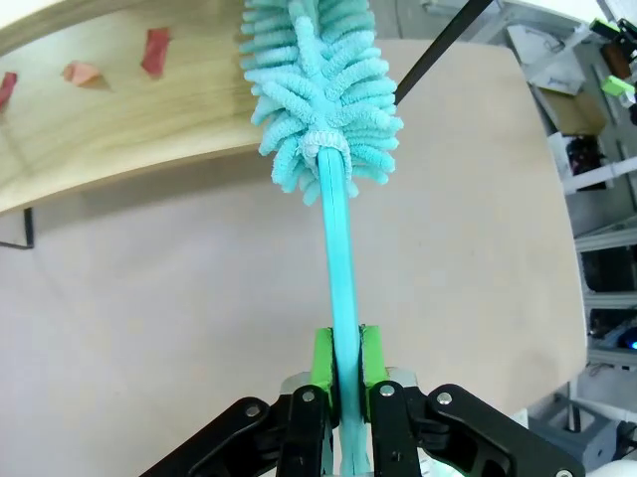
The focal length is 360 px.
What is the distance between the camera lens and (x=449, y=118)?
19.20 inches

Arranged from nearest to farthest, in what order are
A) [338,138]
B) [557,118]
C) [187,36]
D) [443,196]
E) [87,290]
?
[338,138]
[187,36]
[87,290]
[443,196]
[557,118]

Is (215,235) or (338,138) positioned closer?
(338,138)

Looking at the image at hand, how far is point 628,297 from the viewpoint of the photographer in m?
1.22

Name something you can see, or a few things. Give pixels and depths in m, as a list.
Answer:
- teal fluffy duster (320, 89): 0.133 m

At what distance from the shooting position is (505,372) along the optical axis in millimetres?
471

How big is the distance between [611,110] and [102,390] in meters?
3.06

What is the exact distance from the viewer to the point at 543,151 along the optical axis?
526mm

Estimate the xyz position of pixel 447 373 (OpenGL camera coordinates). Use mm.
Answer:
(170, -175, -450)

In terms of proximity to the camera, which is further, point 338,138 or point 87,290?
point 87,290

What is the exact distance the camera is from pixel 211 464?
0.262ft

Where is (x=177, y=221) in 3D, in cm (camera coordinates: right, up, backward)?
(-16.9, 2.7, -40.0)

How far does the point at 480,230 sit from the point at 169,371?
44.8 centimetres

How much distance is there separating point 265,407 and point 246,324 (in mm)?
319

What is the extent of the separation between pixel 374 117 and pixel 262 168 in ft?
1.01

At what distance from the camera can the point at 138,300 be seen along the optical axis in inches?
15.03

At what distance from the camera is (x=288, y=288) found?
419 mm

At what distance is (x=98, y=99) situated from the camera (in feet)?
0.78
